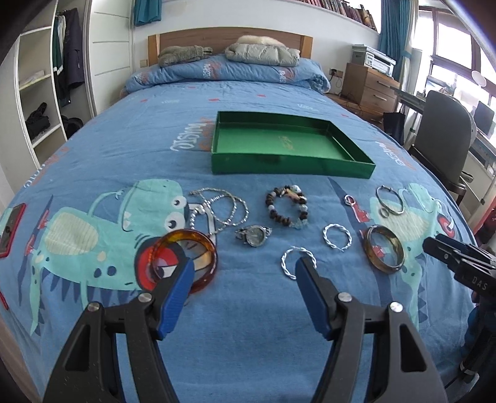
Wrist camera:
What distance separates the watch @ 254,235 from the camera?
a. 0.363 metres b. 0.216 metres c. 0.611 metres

b.

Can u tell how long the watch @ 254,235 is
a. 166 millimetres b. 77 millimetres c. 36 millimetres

c.

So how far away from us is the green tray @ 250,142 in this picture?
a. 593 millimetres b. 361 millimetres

b.

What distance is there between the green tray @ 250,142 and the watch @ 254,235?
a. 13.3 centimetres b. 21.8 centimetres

b.

